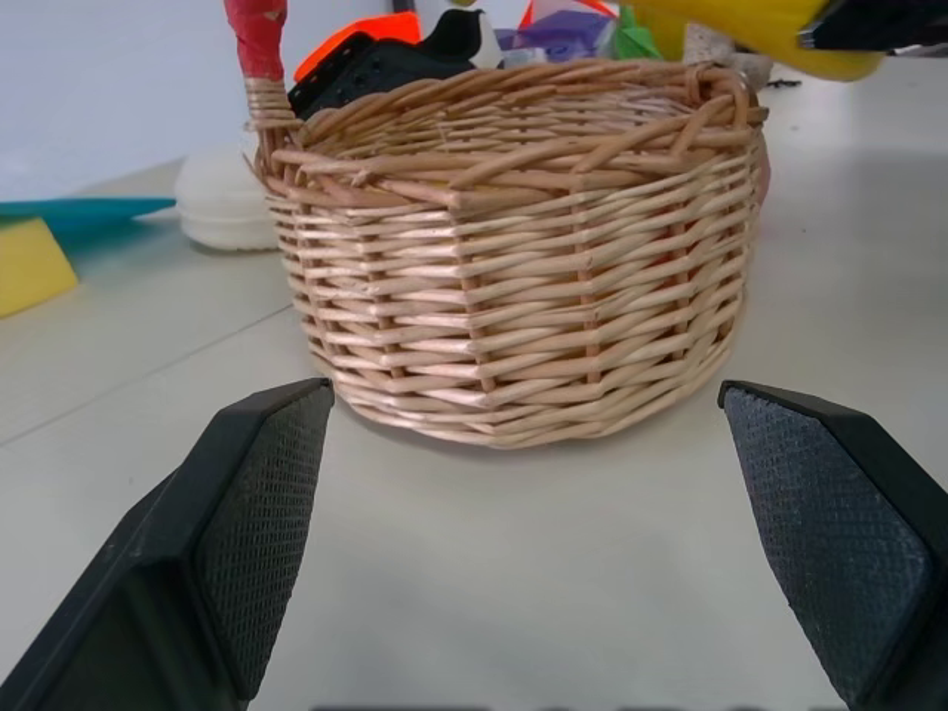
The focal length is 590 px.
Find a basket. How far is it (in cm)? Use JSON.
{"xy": [514, 245], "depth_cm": 17.8}
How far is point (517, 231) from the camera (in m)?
0.177
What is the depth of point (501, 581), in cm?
17.4
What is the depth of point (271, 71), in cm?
20.7
